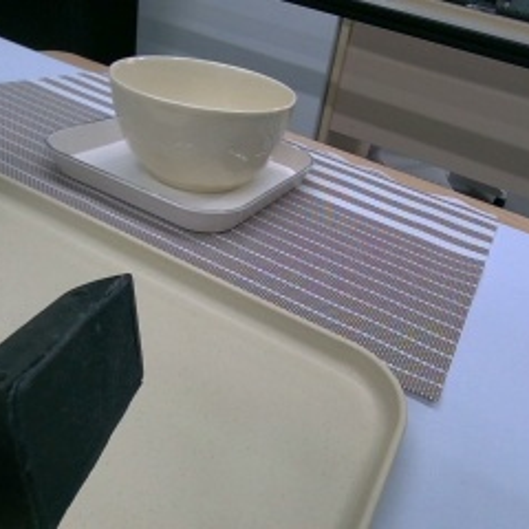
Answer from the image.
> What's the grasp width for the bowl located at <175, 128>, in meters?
The bowl located at <175, 128>: about 0.100 meters.
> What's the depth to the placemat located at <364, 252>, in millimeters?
Close to 309 millimeters.
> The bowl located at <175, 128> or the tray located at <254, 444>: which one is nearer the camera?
The tray is closer to the camera.
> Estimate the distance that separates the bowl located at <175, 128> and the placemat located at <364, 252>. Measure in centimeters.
Approximately 13.7 centimeters.
